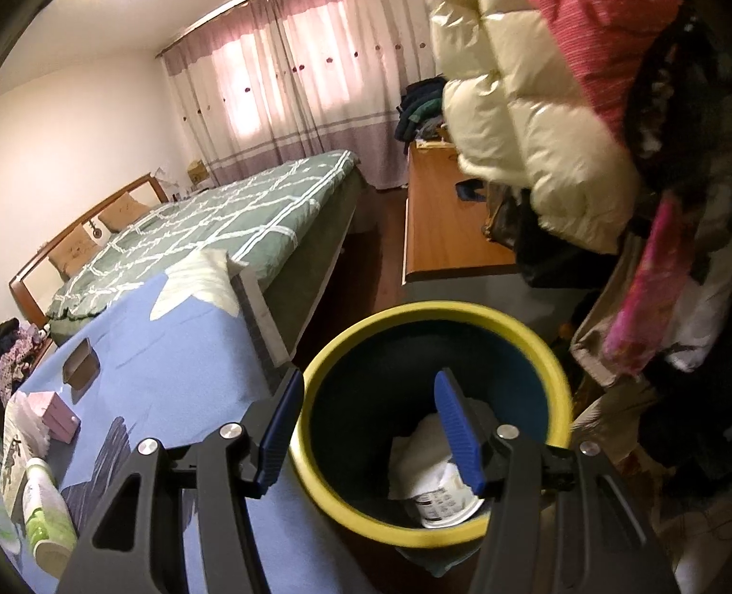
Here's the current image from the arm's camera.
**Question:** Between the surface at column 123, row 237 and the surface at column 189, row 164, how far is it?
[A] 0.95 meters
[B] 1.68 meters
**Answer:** B

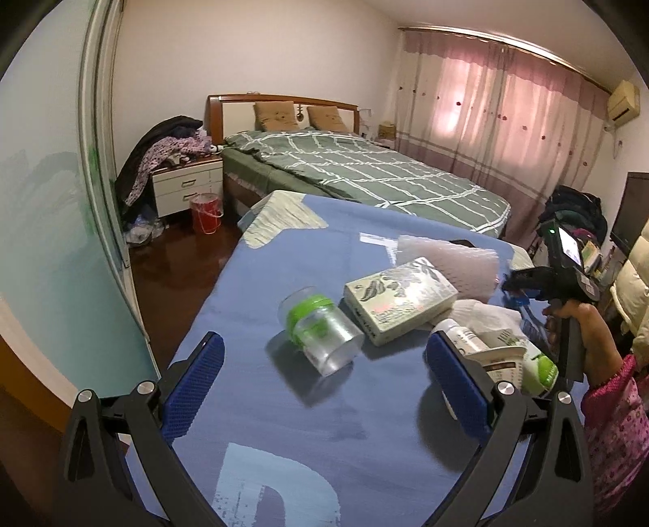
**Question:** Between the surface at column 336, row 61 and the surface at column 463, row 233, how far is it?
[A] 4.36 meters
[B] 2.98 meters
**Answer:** B

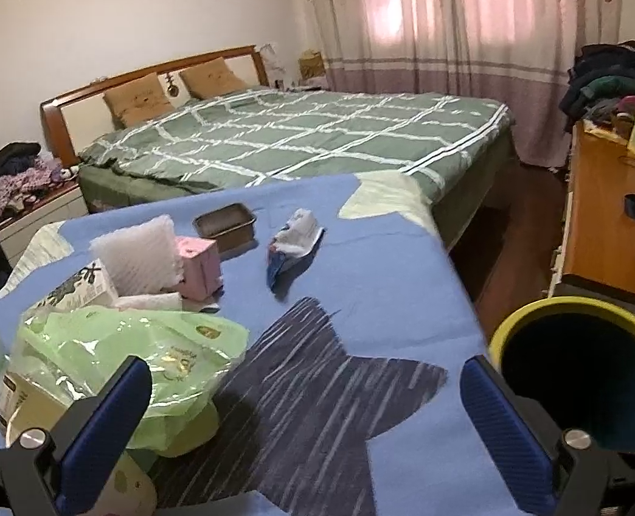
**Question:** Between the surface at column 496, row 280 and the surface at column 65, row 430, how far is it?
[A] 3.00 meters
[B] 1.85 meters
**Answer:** B

